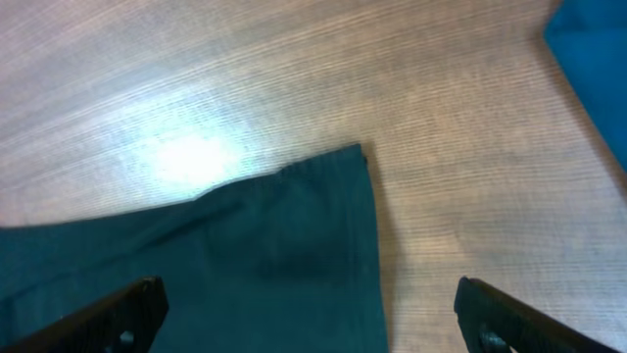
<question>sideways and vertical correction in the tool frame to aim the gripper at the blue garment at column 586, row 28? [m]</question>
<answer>Right by 0.123 m and up by 0.072 m</answer>
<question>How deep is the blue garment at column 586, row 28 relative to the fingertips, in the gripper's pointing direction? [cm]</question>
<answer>8.4 cm</answer>
